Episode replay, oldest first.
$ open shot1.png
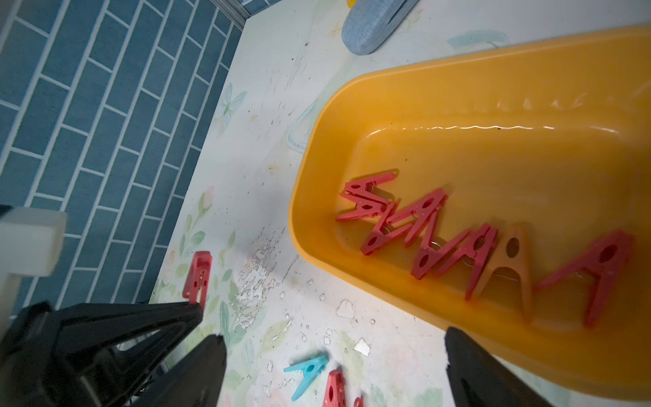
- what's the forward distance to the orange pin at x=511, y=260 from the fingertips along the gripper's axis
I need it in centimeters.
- About 6.9 centimetres.
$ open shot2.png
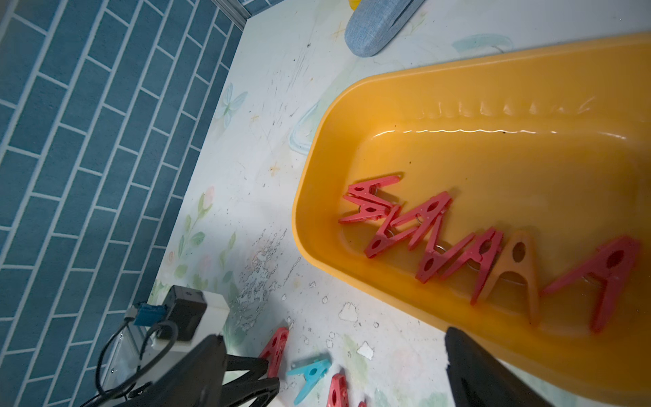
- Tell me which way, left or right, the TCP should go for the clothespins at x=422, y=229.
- Right.
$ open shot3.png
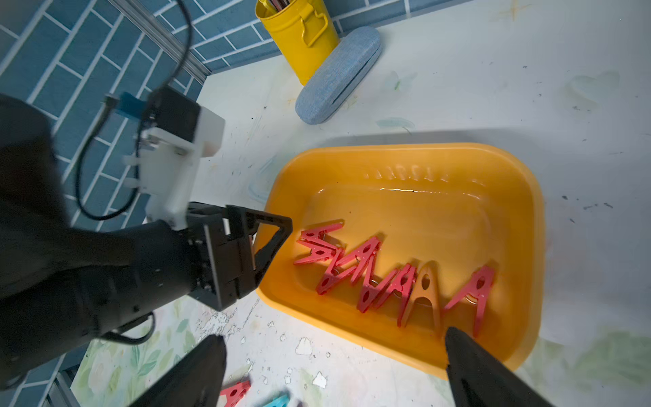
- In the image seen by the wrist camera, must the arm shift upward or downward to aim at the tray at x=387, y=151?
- Up.
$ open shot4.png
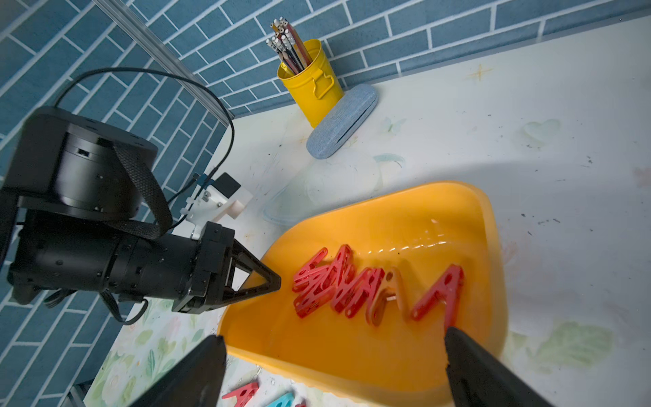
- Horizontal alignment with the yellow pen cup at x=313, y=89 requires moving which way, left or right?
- Left.
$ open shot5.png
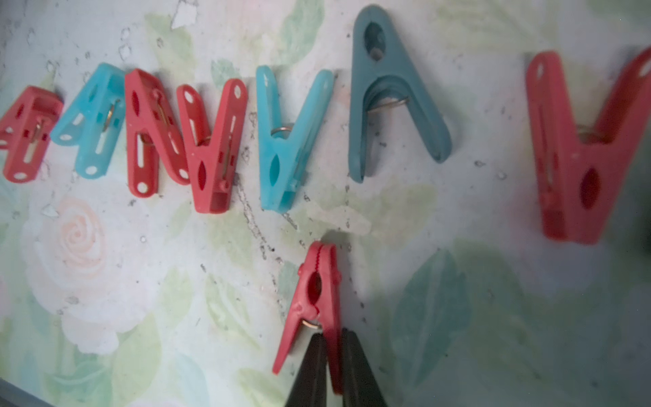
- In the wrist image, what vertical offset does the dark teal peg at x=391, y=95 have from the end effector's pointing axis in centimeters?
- Up 8.5 centimetres.
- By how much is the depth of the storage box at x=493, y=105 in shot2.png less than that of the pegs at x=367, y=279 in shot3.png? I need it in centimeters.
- 6.9 centimetres.
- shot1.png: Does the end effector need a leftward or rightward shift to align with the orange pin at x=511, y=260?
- Right.
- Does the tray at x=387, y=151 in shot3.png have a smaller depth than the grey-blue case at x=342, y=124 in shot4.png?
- Yes.
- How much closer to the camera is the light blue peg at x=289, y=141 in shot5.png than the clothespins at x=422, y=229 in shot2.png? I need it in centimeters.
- 11.5 centimetres.
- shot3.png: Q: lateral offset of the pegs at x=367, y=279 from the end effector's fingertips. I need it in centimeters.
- Right 4.1 centimetres.
